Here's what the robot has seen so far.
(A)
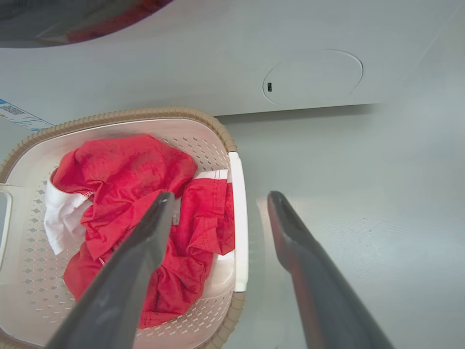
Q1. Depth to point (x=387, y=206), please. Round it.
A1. 30 cm

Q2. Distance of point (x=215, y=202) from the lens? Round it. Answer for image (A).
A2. 25 cm

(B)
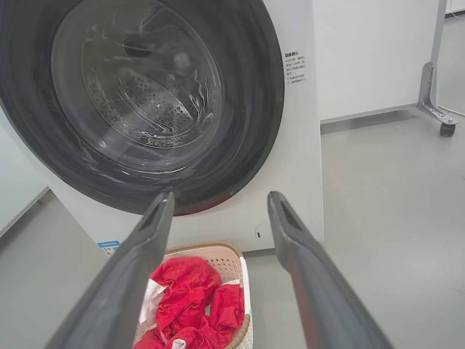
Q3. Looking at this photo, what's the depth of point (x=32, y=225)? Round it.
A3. 125 cm

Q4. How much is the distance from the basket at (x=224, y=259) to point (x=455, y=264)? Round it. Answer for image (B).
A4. 52 cm

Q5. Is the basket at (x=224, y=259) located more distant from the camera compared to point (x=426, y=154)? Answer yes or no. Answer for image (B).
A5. no

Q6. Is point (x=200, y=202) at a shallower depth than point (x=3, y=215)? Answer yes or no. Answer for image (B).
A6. yes

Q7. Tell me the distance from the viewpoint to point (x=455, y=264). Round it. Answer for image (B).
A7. 51 cm

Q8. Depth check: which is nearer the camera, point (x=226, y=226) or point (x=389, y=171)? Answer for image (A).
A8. point (x=226, y=226)

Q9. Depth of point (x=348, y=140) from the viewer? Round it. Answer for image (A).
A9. 34 cm

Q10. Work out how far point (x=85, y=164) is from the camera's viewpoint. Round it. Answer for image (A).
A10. 25 cm

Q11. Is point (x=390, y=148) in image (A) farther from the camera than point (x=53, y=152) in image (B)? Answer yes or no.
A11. no

